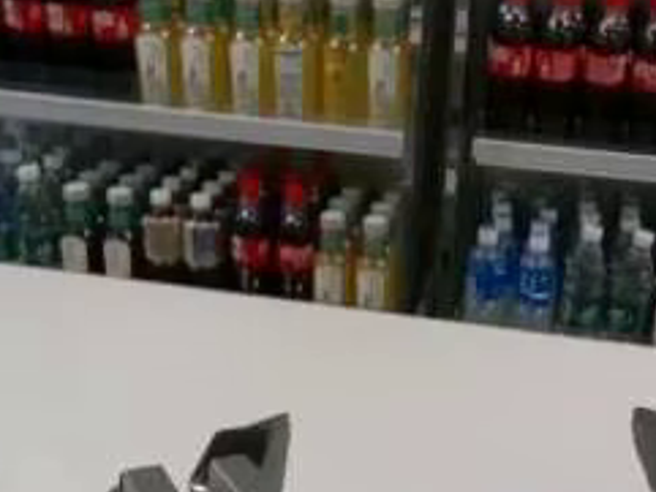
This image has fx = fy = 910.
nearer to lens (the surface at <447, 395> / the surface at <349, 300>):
The surface at <447, 395>
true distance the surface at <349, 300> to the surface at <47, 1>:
65 cm
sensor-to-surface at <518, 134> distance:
135 cm
